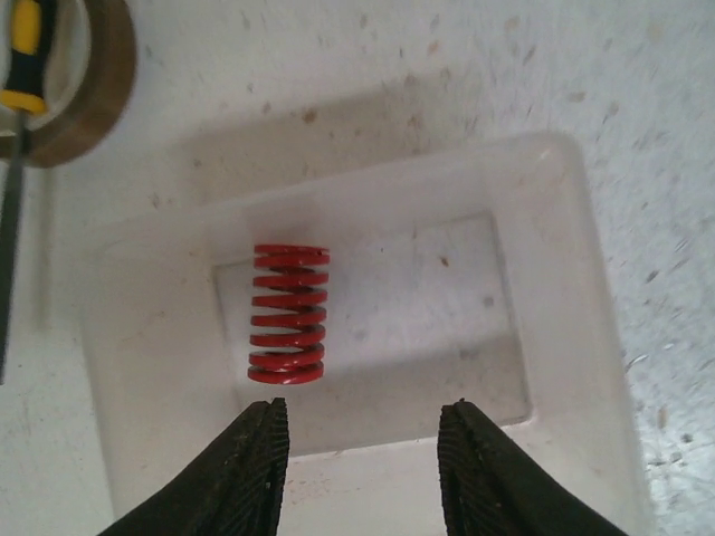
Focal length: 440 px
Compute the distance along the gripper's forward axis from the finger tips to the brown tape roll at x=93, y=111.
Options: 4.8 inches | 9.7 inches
4.8 inches
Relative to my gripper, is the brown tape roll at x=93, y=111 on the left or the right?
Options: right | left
left
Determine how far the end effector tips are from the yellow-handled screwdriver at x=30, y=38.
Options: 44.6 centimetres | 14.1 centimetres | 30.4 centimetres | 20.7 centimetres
20.7 centimetres
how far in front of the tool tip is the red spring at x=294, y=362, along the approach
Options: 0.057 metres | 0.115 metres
0.057 metres
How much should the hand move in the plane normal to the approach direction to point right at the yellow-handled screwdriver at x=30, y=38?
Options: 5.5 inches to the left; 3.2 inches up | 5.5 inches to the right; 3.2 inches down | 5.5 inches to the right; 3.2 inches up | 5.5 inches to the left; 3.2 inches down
5.5 inches to the left; 3.2 inches up
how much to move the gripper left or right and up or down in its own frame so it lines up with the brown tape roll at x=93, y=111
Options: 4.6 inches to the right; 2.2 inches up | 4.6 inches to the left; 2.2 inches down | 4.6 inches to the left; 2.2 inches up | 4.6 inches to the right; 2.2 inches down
4.6 inches to the left; 2.2 inches up
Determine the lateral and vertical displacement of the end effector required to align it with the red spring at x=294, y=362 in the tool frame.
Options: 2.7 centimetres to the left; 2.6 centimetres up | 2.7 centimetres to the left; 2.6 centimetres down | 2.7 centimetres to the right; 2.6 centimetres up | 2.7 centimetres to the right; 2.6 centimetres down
2.7 centimetres to the left; 2.6 centimetres down
